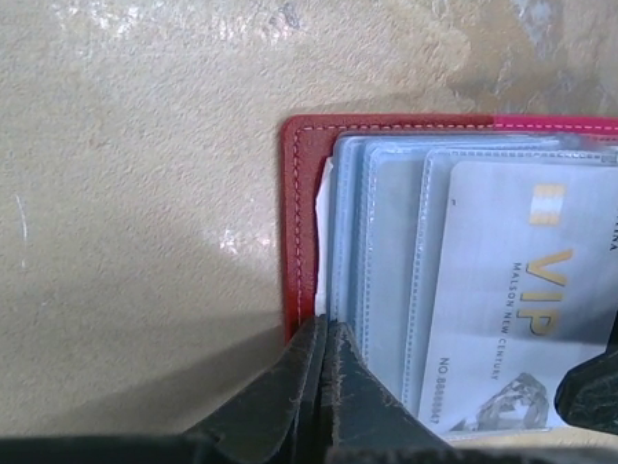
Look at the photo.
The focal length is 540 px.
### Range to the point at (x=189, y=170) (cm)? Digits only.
12.5

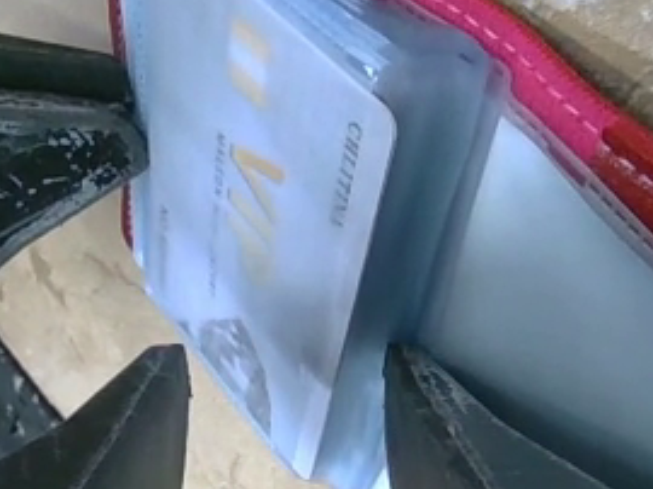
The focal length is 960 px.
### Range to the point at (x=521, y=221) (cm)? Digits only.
11.6

